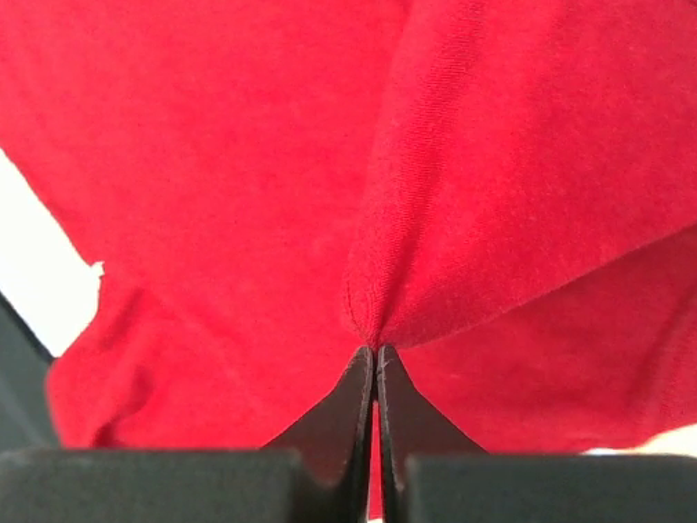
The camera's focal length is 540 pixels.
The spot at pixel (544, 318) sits 21.7 cm from the camera.
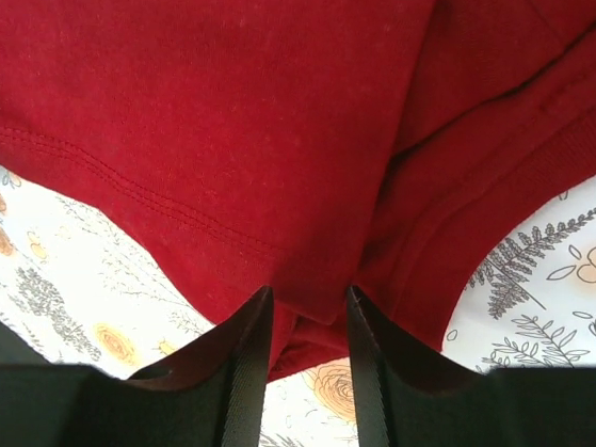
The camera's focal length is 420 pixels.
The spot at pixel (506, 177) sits 11.1 cm from the camera.
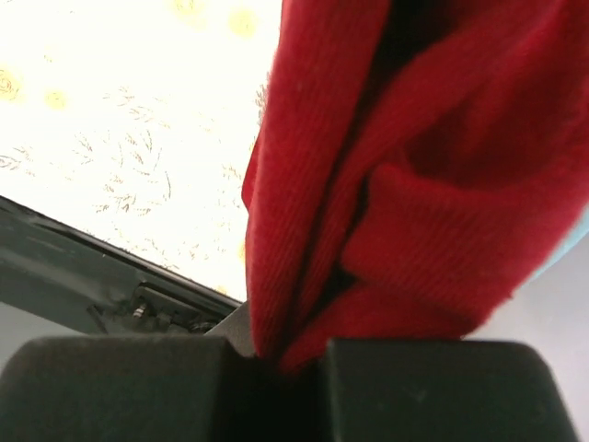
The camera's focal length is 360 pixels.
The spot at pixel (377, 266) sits 6.6 cm from the camera.
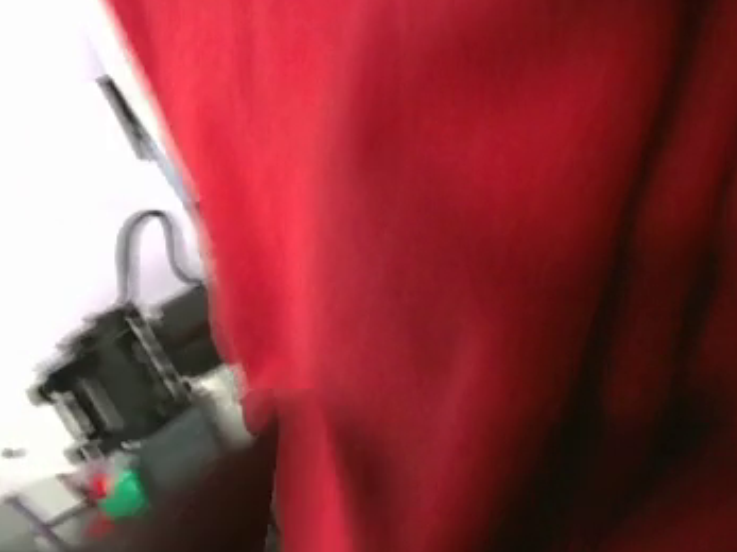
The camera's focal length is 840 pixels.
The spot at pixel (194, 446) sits 57.0 cm from the camera.
